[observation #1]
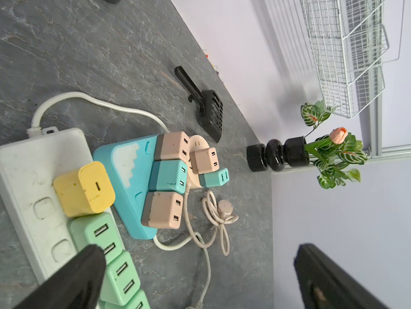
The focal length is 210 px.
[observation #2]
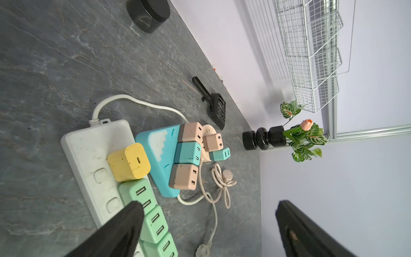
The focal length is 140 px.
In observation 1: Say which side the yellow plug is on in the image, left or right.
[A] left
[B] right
A
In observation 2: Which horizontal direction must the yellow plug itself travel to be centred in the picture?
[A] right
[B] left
A
